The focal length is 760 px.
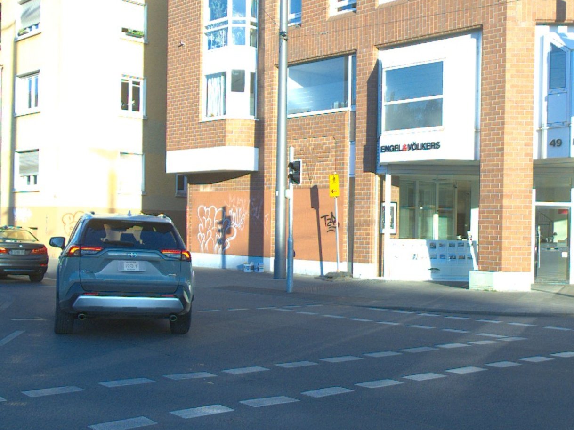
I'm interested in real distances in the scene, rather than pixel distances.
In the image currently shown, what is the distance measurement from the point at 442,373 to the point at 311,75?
19.4 metres

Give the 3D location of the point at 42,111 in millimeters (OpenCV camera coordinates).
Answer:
(-10823, -4372, 34450)

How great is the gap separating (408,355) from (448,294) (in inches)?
337

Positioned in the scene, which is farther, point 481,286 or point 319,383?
point 481,286

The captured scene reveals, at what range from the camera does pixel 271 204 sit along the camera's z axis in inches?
1001

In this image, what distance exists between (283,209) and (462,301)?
817 cm

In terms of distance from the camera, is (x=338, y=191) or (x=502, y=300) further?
(x=338, y=191)

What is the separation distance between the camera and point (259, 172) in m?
25.8

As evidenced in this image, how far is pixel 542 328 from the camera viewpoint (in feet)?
40.5

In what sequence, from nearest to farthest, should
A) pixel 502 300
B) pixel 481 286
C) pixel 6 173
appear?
pixel 502 300
pixel 481 286
pixel 6 173

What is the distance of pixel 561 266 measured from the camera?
2436 cm

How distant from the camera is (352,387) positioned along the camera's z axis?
722 centimetres

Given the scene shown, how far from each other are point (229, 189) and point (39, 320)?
604 inches

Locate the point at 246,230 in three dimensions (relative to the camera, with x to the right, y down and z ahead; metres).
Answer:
(-1.40, 0.52, 26.35)

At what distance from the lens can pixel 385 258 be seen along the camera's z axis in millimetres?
21904

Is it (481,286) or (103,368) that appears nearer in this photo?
(103,368)

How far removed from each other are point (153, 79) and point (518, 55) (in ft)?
70.0

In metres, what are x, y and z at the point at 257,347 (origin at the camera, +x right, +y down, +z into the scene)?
(-0.37, 1.62, 9.75)

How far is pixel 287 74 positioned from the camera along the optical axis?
82.4 ft

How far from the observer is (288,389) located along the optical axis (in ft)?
23.3

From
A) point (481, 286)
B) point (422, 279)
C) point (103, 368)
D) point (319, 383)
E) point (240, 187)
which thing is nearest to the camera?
point (319, 383)

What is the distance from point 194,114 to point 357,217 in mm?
7663

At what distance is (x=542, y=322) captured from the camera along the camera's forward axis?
517 inches
